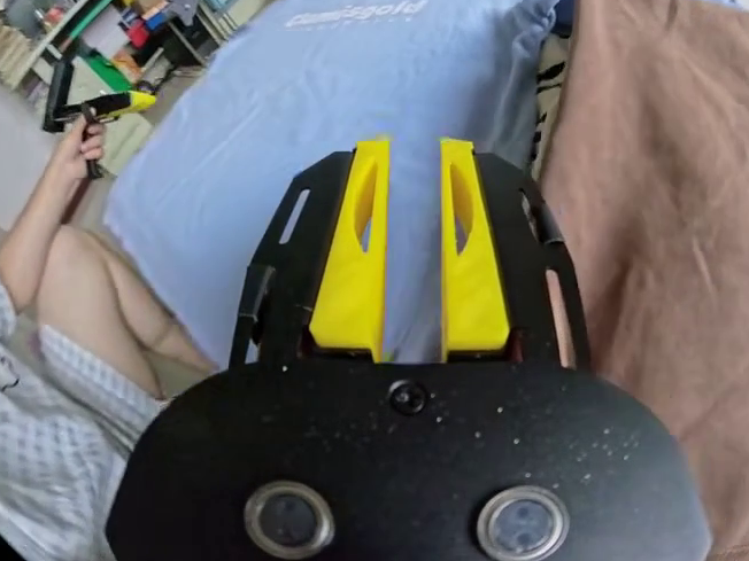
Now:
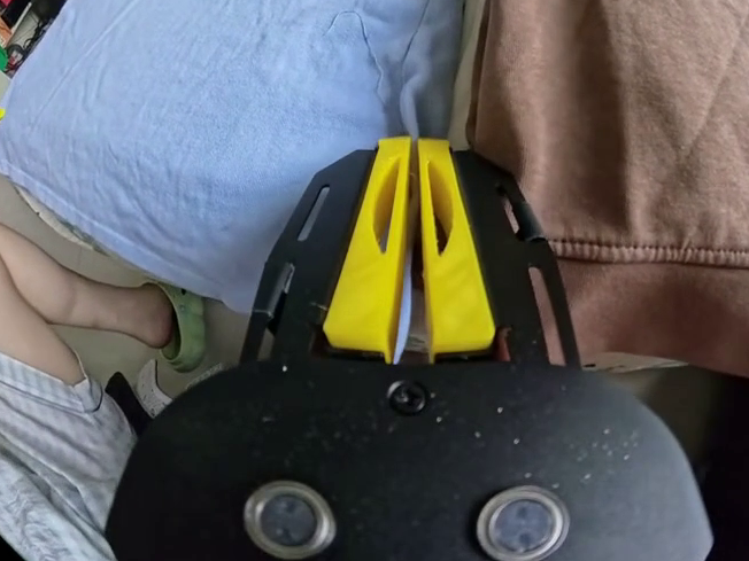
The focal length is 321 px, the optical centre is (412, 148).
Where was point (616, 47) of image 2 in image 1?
[617, 352]
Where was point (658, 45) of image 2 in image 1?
[663, 354]
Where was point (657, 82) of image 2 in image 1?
[641, 397]
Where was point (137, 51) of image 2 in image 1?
[234, 195]
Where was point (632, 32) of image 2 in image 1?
[641, 336]
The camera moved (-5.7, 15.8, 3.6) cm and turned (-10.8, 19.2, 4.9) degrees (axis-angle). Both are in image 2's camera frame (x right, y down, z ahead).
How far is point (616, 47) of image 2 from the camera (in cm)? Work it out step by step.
Same point in image 1: (617, 352)
Lens distortion: too large to triangulate
Depth by eye ≈ 18.7 cm
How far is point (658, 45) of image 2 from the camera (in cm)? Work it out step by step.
Same point in image 1: (663, 354)
Lens distortion: too large to triangulate
Depth by eye ≈ 17.7 cm
